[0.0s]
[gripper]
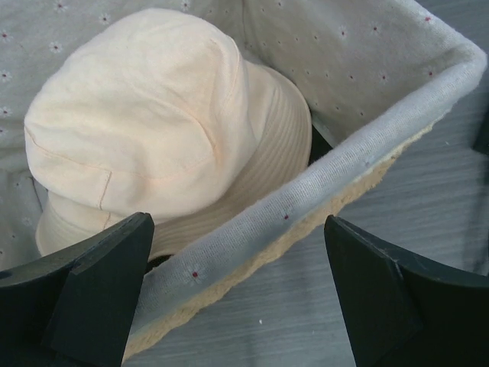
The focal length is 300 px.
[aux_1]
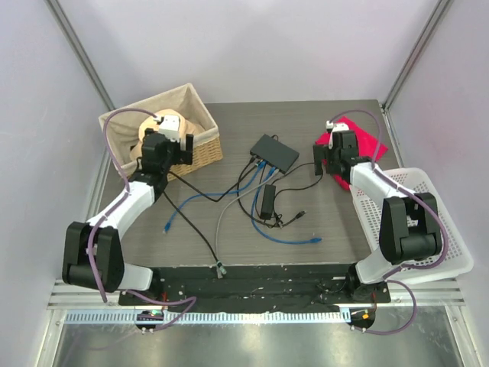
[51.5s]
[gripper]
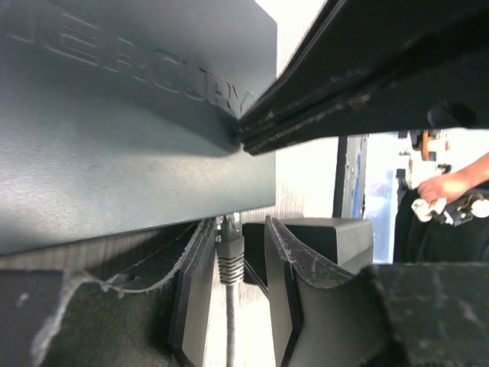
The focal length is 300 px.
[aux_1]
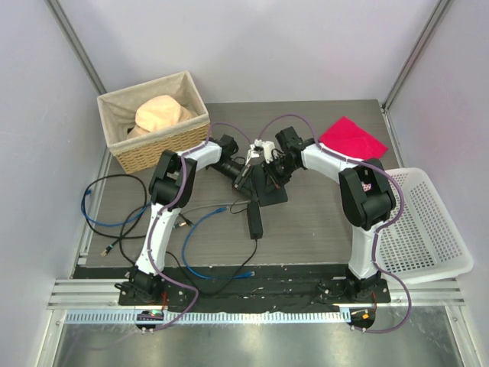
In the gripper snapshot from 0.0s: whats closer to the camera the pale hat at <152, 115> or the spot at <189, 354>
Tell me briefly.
The pale hat at <152, 115> is closer.
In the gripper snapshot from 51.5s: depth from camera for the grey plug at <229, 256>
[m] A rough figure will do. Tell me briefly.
0.15 metres or so.
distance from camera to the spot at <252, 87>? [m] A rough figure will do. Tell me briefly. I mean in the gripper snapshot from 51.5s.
Roughly 0.14 metres.
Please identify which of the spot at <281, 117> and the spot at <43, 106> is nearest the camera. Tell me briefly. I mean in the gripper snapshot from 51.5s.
Should be the spot at <43, 106>.
